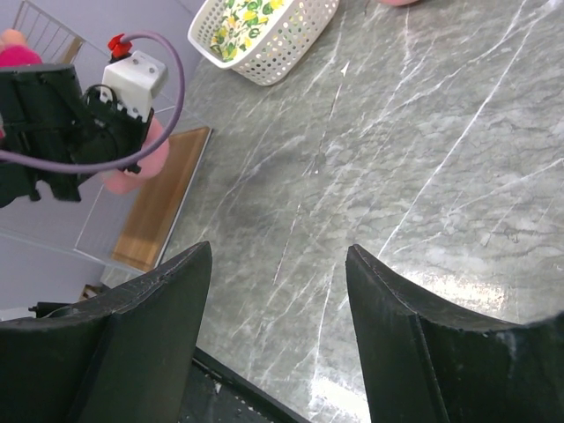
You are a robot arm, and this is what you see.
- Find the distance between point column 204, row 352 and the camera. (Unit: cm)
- Close to 43.9cm.
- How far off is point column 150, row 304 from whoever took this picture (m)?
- Somewhere near 0.087m.
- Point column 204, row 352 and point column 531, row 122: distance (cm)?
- About 43.0cm.
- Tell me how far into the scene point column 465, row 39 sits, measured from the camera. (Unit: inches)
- I'd say 14.5in.
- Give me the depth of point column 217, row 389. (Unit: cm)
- About 39.7cm from the camera.
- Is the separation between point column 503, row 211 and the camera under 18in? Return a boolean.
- true
